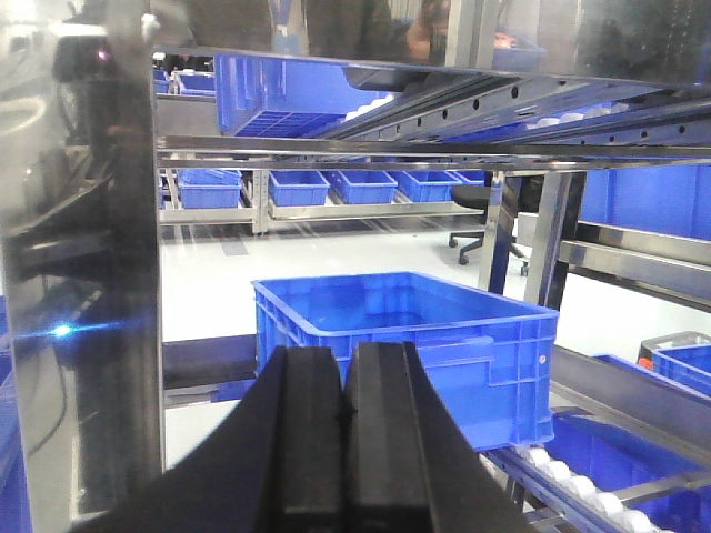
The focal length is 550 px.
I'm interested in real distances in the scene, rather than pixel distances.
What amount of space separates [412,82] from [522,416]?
44.3 cm

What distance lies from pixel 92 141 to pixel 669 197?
3.409 ft

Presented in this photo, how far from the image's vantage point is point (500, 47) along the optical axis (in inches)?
8.90

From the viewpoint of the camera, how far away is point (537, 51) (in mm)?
226

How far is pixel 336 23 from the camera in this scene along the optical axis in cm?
20.8

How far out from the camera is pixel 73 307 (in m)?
0.145

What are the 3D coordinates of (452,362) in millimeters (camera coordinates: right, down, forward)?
(120, 142, 636)

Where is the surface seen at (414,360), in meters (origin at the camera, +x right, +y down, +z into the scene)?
(0.013, 0.024, 0.110)

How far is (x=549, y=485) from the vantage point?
0.661 m

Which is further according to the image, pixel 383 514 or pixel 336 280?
pixel 336 280

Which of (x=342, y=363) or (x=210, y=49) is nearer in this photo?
(x=210, y=49)

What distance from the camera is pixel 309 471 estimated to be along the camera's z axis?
82mm

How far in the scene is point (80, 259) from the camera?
143 mm

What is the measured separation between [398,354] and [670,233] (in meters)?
0.994

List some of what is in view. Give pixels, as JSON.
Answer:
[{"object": "blue crate", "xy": [404, 334]}]

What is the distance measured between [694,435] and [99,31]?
888 mm

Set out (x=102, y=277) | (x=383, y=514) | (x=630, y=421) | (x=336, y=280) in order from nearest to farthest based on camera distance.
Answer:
(x=383, y=514)
(x=102, y=277)
(x=630, y=421)
(x=336, y=280)

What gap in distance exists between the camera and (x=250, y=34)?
0.546ft
